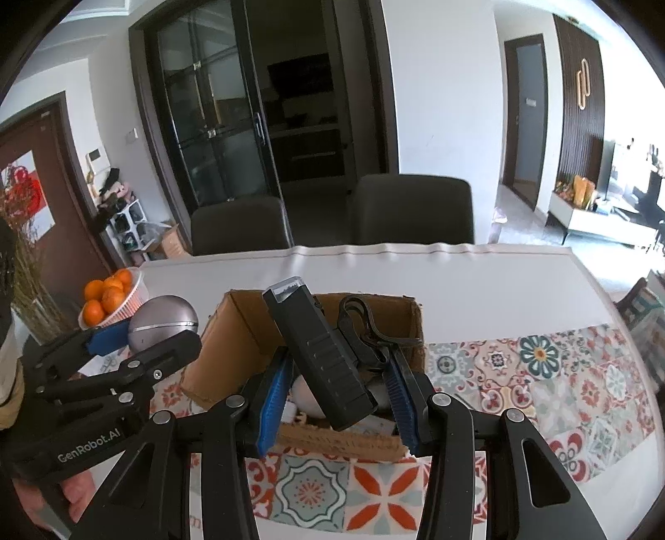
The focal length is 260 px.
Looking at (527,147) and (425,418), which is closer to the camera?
(425,418)

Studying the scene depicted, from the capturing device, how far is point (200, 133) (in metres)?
1.29

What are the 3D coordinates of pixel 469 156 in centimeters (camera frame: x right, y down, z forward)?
(73.1, -71.1, 113.7)

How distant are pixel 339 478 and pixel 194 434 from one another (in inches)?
11.02

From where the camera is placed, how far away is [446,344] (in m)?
0.39

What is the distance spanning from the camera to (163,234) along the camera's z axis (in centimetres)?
154.1

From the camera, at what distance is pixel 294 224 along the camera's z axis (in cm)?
240.1

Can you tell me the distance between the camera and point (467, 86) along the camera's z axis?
87.5cm

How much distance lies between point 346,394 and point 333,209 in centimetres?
257.7

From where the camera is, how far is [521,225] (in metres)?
2.04

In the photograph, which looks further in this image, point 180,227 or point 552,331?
point 180,227

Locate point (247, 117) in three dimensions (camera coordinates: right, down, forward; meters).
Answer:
(-0.532, -1.004, 1.221)

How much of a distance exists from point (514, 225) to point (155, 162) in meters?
3.12

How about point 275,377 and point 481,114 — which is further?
point 481,114

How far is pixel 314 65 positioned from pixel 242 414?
11.722 ft

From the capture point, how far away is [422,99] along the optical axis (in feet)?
3.20

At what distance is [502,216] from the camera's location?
63.08 inches
